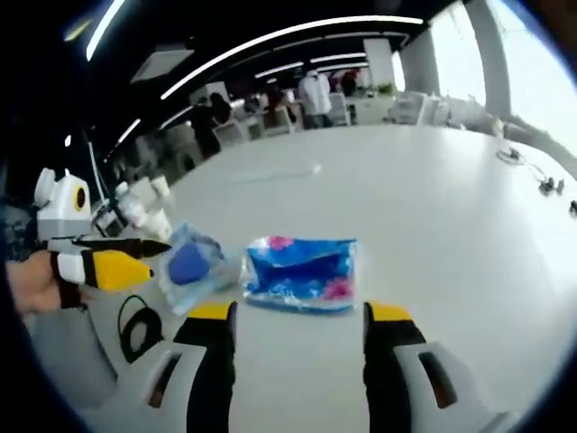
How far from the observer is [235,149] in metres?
1.039

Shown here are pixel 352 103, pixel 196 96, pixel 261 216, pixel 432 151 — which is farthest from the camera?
pixel 196 96

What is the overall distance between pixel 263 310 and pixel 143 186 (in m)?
2.261

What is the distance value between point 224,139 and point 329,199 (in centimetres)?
282.4

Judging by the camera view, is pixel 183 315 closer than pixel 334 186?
Yes

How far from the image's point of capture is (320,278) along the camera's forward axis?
21.5 centimetres

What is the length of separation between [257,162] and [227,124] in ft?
7.554

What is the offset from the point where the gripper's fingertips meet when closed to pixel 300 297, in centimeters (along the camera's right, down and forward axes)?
(-0.7, 3.1, 7.5)

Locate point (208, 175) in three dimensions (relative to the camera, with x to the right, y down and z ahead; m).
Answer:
(-0.373, -0.189, 0.734)

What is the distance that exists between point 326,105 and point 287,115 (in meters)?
0.588

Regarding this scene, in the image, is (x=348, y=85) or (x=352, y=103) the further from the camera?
(x=348, y=85)

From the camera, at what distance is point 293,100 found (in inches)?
118.72

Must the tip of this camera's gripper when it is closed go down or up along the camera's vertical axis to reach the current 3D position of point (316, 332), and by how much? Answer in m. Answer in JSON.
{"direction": "down", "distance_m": 0.059}

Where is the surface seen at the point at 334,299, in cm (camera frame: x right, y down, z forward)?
(4.0, 8.6, 19.1)

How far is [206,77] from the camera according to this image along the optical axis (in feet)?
11.059

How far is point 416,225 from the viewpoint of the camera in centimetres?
25.3

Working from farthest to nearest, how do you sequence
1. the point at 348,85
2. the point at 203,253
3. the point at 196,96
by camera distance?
the point at 348,85, the point at 196,96, the point at 203,253

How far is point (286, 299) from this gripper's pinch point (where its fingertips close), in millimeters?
87

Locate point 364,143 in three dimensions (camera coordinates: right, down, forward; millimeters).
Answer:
(238, -267, 604)

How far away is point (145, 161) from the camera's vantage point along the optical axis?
358.0 centimetres

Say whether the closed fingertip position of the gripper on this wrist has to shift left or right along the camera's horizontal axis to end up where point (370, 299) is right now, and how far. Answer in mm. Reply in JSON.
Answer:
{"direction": "right", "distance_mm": 68}

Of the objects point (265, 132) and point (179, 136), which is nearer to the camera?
point (265, 132)

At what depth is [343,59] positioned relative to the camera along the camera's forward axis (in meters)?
3.662

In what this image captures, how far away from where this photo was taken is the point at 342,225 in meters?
0.294

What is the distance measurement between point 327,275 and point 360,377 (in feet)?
0.400

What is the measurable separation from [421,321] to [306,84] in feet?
8.947

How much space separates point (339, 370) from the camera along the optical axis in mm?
132
